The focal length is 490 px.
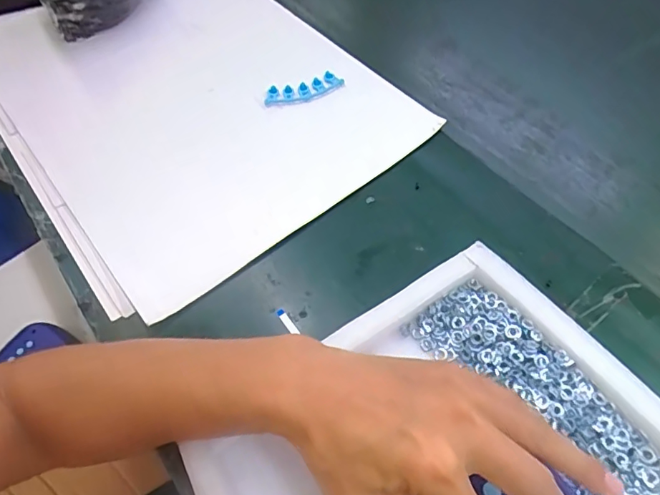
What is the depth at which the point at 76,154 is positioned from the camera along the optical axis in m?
0.942

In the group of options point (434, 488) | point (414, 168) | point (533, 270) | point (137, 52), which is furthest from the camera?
point (137, 52)

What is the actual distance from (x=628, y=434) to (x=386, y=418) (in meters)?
0.199

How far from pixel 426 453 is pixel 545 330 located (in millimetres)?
186

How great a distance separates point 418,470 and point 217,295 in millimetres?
261

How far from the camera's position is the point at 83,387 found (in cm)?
34.1

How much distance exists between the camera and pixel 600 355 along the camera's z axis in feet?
1.177

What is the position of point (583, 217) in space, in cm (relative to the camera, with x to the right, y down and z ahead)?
(25.4, -3.0, 49.0)

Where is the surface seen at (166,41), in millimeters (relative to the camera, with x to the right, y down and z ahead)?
(-268, -338, 799)

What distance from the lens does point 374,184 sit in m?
0.493

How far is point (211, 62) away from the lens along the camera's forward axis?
85.3cm

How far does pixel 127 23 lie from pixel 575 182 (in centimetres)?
64.2

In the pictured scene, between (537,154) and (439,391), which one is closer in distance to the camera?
(439,391)

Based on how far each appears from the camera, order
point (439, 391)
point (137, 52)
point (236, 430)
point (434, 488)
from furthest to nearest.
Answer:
1. point (137, 52)
2. point (236, 430)
3. point (439, 391)
4. point (434, 488)

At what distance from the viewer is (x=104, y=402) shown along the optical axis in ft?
1.088

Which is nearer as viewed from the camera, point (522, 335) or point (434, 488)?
point (434, 488)

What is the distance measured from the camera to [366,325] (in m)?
0.386

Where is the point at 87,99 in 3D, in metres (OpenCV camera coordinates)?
(-0.399, -0.243, 0.804)

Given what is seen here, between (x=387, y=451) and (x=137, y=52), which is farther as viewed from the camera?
(x=137, y=52)

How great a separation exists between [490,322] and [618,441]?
4.51 inches

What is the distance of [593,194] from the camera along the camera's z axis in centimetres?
50.5

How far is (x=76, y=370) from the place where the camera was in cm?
34.3

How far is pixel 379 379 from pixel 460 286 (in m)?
0.156
